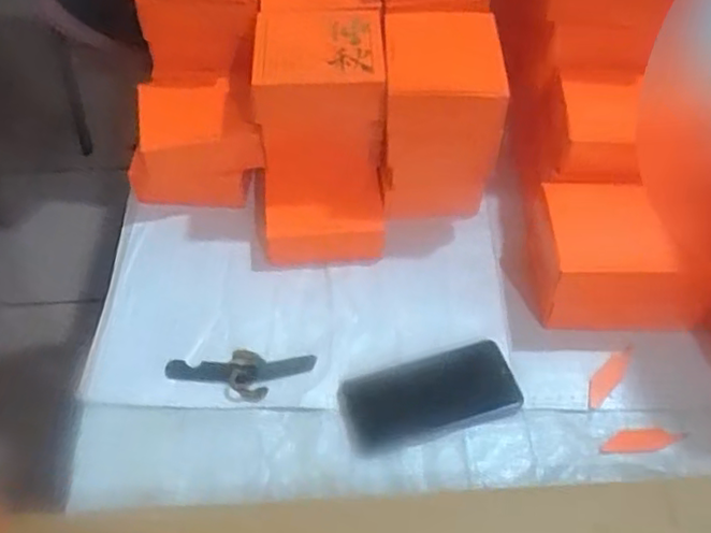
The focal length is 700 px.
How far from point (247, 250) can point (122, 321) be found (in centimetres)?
15.0

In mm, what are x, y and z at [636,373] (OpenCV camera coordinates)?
(277, 105, 689)

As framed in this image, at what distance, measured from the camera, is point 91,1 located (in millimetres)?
1210

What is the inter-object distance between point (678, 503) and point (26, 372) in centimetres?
124.9

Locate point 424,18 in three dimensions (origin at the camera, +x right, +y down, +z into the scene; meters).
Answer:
(0.073, -0.261, 0.736)

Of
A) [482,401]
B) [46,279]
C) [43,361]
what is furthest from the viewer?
[46,279]

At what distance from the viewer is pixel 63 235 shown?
5.347 ft

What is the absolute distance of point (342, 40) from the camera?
26.52 inches

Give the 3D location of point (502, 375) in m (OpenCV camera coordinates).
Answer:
(0.143, 0.107, 0.684)

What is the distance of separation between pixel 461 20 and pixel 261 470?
49.6 centimetres

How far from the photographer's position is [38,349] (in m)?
1.46

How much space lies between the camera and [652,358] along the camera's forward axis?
2.287 ft

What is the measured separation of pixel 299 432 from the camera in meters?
0.65

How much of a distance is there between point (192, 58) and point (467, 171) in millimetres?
335

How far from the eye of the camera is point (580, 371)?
2.268ft

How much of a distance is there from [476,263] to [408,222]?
0.10 m

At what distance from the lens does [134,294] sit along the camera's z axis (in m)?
0.73

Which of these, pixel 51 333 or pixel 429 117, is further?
pixel 51 333

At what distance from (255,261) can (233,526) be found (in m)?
0.29

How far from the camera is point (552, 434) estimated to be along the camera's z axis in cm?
65.2

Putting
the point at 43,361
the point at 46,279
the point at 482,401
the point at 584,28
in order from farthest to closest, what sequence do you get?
1. the point at 46,279
2. the point at 43,361
3. the point at 584,28
4. the point at 482,401

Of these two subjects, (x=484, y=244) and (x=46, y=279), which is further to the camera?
(x=46, y=279)

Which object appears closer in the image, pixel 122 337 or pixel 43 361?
pixel 122 337
